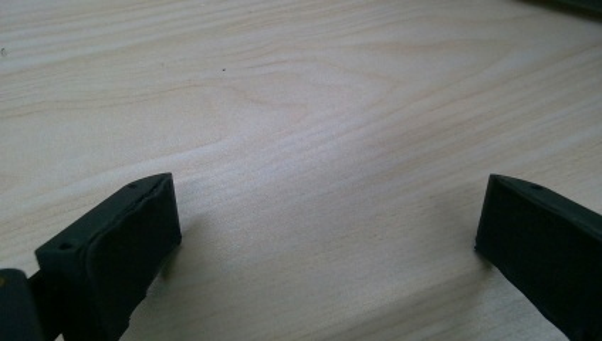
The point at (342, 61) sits 0.129 m from the camera.
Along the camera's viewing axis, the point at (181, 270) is 0.092 m out.
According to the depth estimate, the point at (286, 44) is 0.134 m from the camera.
